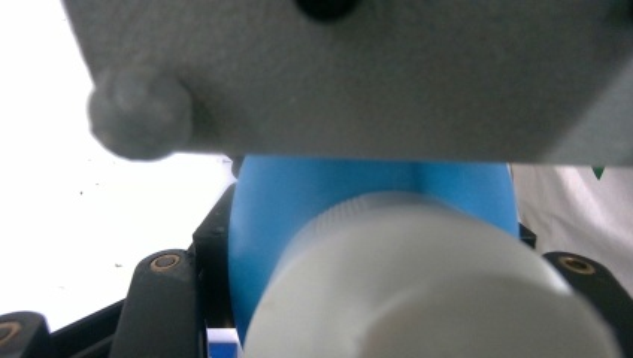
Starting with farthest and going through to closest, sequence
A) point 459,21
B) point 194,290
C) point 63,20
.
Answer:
1. point 63,20
2. point 194,290
3. point 459,21

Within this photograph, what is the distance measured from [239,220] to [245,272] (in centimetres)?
1.4

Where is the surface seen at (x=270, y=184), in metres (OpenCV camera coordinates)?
(-0.012, 0.001, 0.086)

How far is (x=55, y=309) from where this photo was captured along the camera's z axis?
30.8 cm

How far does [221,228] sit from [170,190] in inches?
9.49

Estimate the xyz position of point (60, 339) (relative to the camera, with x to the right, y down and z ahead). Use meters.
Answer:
(-0.060, 0.038, 0.076)

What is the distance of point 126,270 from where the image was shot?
0.310 m

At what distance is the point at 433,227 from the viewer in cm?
6.3

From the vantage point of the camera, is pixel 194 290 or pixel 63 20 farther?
pixel 63 20

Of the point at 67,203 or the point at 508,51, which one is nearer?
the point at 508,51

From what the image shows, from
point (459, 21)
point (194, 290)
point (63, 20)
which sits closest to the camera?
point (459, 21)

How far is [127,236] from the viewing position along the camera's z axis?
0.307 meters

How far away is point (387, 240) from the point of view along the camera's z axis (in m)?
0.061

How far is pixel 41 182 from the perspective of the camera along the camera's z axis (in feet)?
0.977

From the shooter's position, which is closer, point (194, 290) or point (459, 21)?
point (459, 21)

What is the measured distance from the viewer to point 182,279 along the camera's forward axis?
79 millimetres

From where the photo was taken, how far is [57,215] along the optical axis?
0.988 ft

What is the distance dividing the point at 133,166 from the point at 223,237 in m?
0.258

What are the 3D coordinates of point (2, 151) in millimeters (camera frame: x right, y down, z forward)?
(-287, -26, 293)

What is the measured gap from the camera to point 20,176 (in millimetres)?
296

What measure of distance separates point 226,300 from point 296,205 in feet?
0.112

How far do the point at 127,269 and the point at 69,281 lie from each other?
0.055 m

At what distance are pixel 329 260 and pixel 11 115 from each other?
1.213 feet
